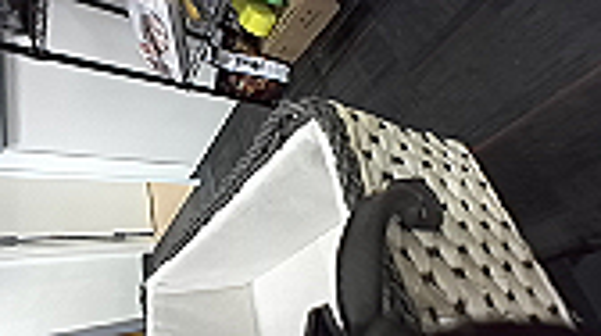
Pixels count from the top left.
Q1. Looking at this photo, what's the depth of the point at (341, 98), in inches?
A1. 50.4 in

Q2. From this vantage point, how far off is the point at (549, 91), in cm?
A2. 74.2 cm

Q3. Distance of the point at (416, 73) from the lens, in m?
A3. 1.021 m

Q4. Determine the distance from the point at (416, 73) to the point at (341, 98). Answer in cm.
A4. 33.2 cm

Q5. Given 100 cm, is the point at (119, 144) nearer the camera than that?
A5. No

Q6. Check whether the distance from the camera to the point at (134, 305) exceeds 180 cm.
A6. Yes

